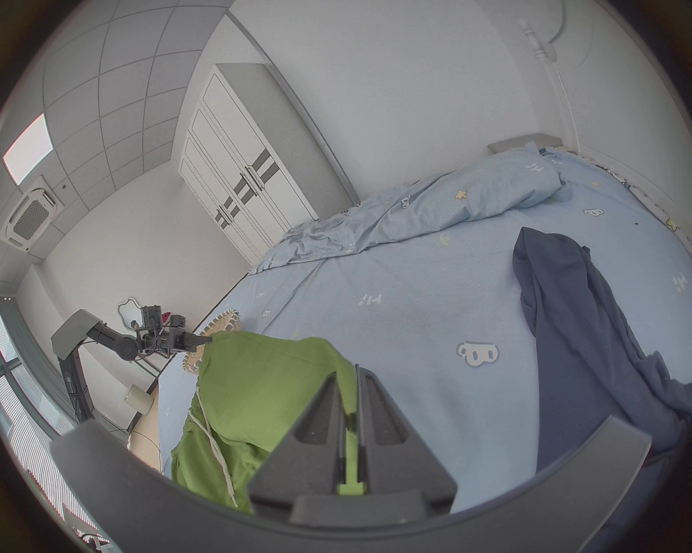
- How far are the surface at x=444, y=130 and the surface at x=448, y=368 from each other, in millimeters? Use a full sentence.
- A straight line from the surface at x=444, y=130 to the surface at x=448, y=368 would be 1442 mm long.
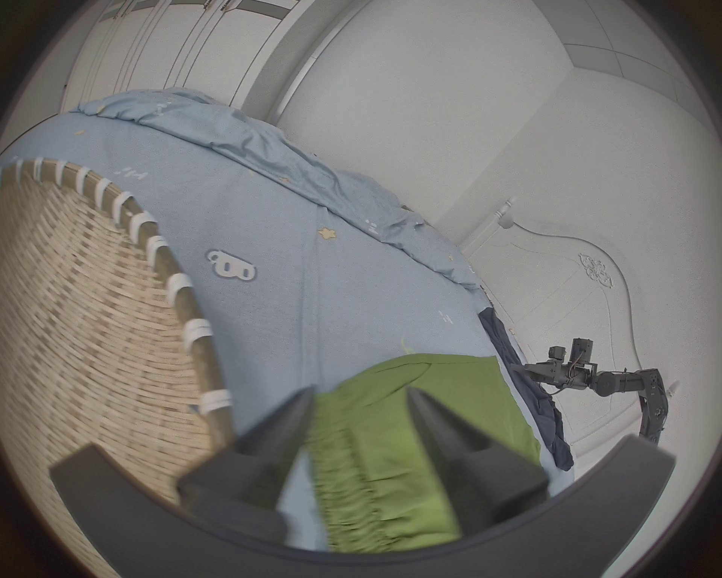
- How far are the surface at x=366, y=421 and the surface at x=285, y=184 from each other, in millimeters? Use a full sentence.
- A straight line from the surface at x=366, y=421 to the surface at x=285, y=184 would be 433 mm long.
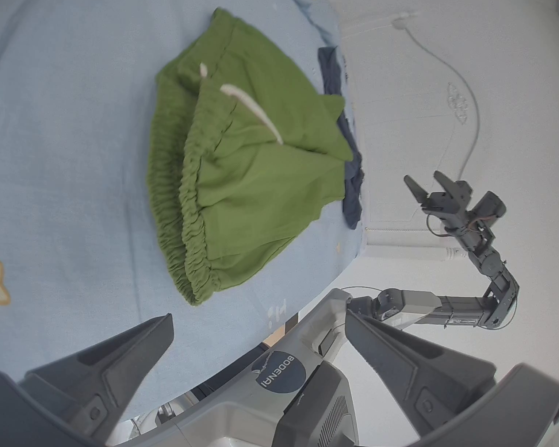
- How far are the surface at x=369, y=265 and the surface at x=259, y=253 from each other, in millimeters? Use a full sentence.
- A straight line from the surface at x=369, y=265 to the surface at x=259, y=253 would be 828 mm long.
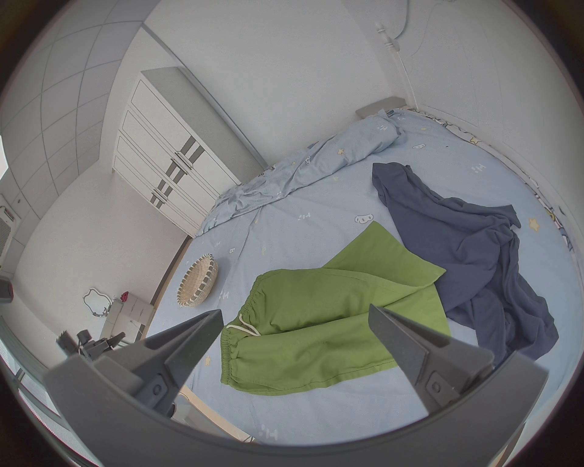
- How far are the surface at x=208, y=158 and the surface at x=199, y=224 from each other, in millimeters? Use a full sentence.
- A straight line from the surface at x=208, y=158 to the surface at x=199, y=224 would be 1103 mm long.
